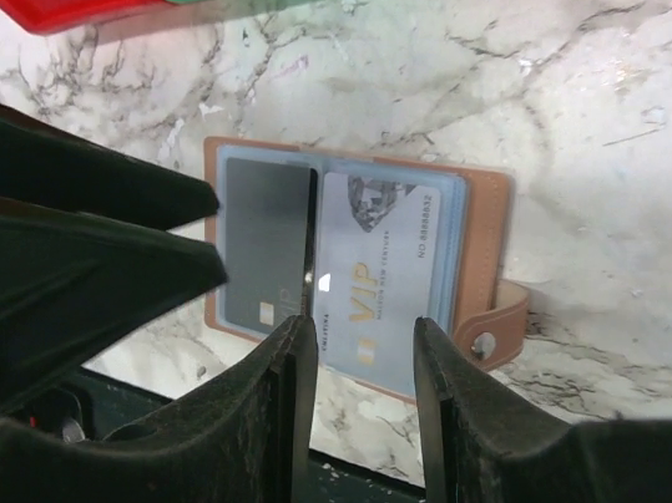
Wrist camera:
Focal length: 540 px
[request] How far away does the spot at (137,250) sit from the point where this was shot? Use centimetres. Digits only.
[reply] 15.6
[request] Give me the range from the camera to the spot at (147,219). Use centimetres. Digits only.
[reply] 21.1
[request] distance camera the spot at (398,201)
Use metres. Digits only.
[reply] 0.219
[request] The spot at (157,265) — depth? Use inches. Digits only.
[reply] 6.3
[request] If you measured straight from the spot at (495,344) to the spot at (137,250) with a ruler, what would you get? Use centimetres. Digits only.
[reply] 11.6
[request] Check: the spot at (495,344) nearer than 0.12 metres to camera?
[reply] no
